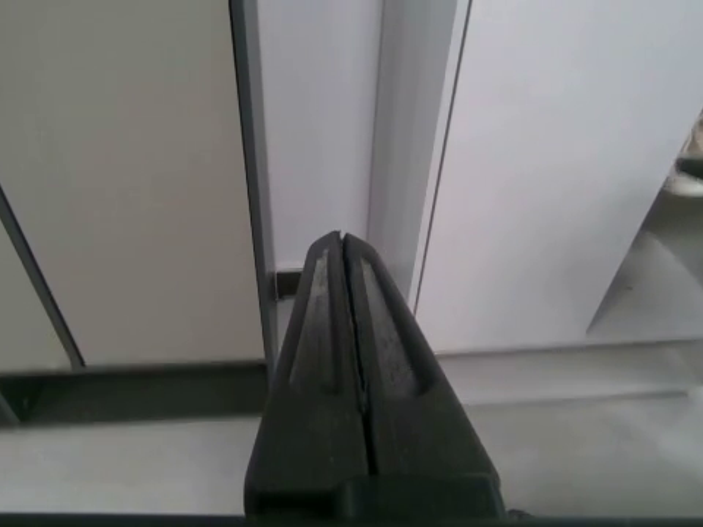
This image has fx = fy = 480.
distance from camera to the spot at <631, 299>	78.8 centimeters
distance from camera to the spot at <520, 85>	47.6 centimeters
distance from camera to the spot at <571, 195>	56.7 centimeters
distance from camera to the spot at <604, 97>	49.9 centimeters
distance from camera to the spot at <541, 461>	72.7 centimeters
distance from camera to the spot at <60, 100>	40.0 centimeters
